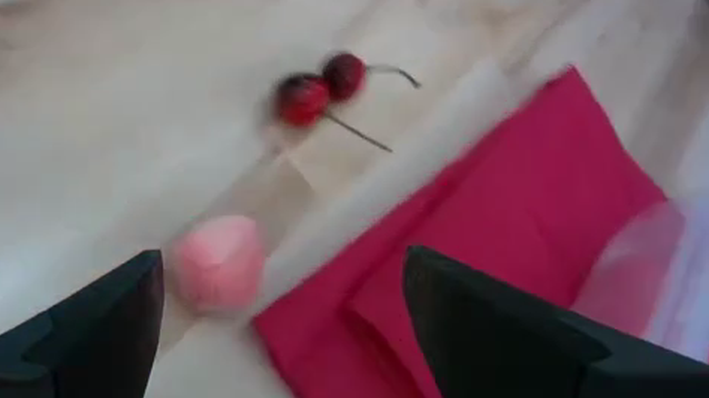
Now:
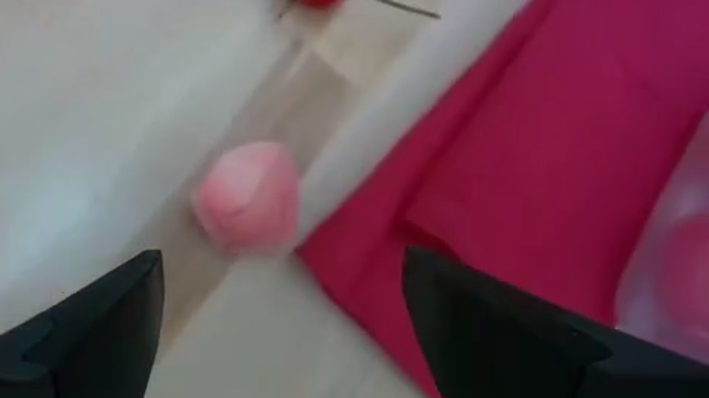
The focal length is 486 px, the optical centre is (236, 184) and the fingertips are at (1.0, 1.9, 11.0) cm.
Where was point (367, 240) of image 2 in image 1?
[317, 318]
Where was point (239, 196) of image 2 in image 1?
[217, 255]
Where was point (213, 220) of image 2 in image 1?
[190, 272]
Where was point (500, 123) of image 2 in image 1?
[433, 241]
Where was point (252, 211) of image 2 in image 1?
[226, 269]
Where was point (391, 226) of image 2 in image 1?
[338, 310]
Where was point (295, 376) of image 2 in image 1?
out of view
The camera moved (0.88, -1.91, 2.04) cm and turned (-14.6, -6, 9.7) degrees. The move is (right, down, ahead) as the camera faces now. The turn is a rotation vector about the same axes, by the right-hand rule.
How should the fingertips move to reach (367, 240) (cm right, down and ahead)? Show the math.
Same point in image 1: (317, 318)
Lens distortion: small
Without the rotation = (317, 318) rotated by (14.6, 6, -9.7) degrees = (378, 174)
Disparity in y = 174 - 240 = -66 px
Pixels from centre = 174 - 184 = -10 px
Depth = (focal length × move down - pixels from centre × move ahead) / disparity = (486 × (-1.91) - (-10) × 2.04) / (-66) = (-928.26 - (-20.4)) / (-66) = -907.86 / (-66) = 13.8 cm
Right of the camera = (x - centre x) × depth / focal length = (367 - 236) × 13.8 / 486 = 3.7 cm
Down from the camera = (y - centre y) × depth / focal length = (240 - 184) × 13.8 / 486 = 1.6 cm
Offset = (right, down, depth) - fingertips = (3.7, 1.6, 13.8) - (1.0, 1.9, 11.0) = (2.7, -0.3, 2.8) cm
Would the fingertips close on that exact spot? no
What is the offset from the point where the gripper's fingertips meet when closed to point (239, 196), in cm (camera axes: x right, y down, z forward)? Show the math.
Same point in image 1: (217, 255)
Lens distortion: small
Without the rotation = (217, 255) rotated by (14.6, 6, -9.7) degrees = (270, 129)
Disparity in y = 129 - 196 = -67 px
Pixels from centre = 129 - 184 = -55 px
Depth = (focal length × move down - pixels from centre × move ahead) / disparity = (486 × (-1.91) - (-55) × 2.04) / (-67) = (-928.26 - (-112.2)) / (-67) = -816.06 / (-67) = 12.2 cm
Right of the camera = (x - centre x) × depth / focal length = (239 - 236) × 12.2 / 486 = 0.1 cm
Down from the camera = (y - centre y) × depth / focal length = (196 - 184) × 12.2 / 486 = 0.3 cm
Offset = (right, down, depth) - fingertips = (0.1, 0.3, 12.2) - (1.0, 1.9, 11.0) = (-0.9, -1.6, 1.2) cm
Would the fingertips close on that exact spot? no
